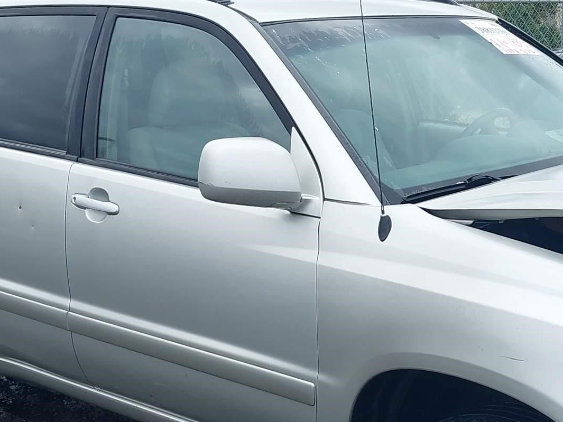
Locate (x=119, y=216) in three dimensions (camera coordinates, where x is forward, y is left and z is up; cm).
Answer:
(363, 55, -2)

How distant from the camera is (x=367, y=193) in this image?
3.00 meters

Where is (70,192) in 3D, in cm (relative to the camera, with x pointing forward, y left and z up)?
(383, 75, 6)

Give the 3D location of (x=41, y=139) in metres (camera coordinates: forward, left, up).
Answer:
(4.05, 0.89, 0.26)

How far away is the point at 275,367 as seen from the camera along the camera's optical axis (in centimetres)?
319

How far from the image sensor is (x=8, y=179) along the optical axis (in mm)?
4083

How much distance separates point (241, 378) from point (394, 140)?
89 cm

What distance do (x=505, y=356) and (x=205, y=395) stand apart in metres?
1.24

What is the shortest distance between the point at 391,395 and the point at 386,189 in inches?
23.6

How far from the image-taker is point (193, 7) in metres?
3.64

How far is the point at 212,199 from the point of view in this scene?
3.06m

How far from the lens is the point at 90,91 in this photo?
154 inches

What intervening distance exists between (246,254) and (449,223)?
70 cm

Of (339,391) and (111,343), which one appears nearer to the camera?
(339,391)

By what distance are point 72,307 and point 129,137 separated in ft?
2.15

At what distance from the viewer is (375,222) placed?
2.94m

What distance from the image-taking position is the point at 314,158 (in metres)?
3.13

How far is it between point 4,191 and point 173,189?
900 millimetres

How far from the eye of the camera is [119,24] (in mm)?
3891
